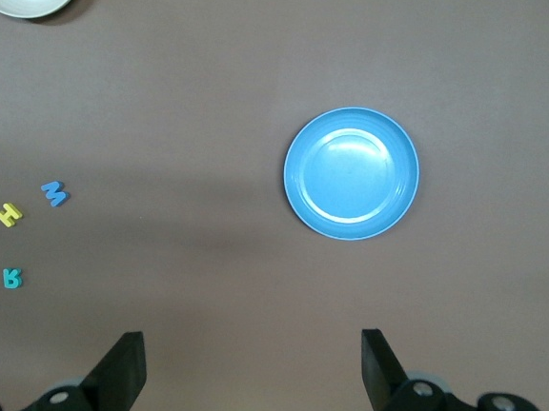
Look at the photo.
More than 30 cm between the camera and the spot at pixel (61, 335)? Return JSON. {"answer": true}
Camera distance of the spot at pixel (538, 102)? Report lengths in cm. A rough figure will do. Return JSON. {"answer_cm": 52}
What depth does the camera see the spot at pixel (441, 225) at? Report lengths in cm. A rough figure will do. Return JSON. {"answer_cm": 56}
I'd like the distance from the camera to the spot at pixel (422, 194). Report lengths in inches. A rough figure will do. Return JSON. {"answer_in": 22}
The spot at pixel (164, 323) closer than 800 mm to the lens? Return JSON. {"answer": true}
